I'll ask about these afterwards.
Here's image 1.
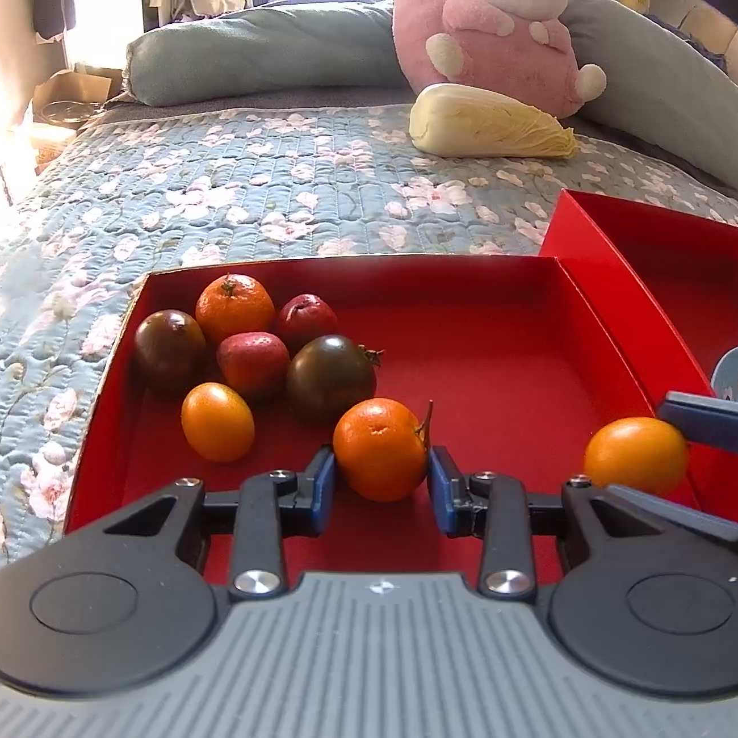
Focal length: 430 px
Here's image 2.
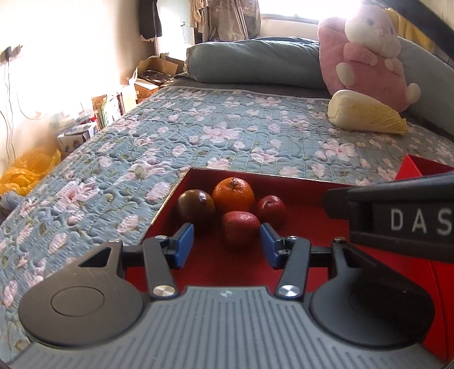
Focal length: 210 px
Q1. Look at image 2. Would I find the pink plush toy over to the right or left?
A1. Right

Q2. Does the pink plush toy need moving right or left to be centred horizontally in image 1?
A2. Left

